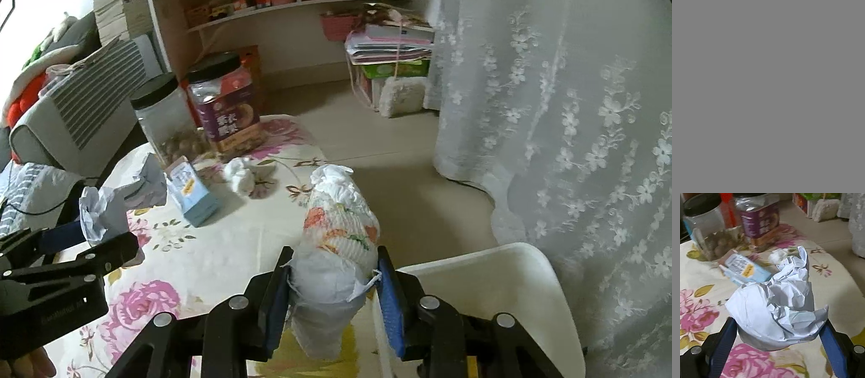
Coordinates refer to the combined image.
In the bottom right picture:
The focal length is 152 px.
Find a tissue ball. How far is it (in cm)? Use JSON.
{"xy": [778, 254], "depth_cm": 32.1}
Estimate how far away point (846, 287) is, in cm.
30.6
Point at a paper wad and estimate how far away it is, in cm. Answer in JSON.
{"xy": [778, 306], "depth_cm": 9.2}
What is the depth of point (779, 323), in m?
0.089
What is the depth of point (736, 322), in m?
0.107
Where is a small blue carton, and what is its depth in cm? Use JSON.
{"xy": [746, 269], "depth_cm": 30.5}
